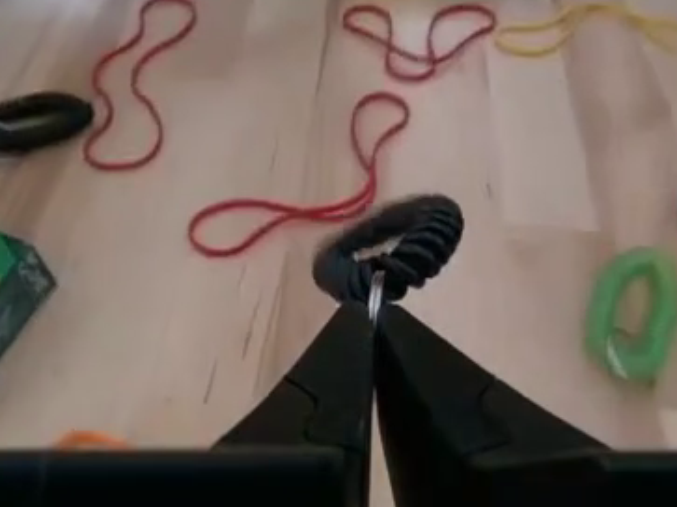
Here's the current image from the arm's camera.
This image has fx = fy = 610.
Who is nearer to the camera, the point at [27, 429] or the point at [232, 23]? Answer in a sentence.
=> In the comparison between the point at [27, 429] and the point at [232, 23], the closer to the camera is the point at [27, 429].
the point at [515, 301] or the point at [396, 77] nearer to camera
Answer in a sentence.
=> Weighing the point at [515, 301] against the point at [396, 77] for camera distance, the nearer is the point at [515, 301].
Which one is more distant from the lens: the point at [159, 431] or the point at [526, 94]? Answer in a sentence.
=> Seen from the camera, of the point at [159, 431] and the point at [526, 94] the further one is the point at [526, 94].
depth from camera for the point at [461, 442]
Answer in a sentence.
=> The distance between the lens and the point at [461, 442] is 62 millimeters.
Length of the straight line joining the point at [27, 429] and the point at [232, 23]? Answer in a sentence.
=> The 3D distance between the point at [27, 429] and the point at [232, 23] comes to 248 millimeters.
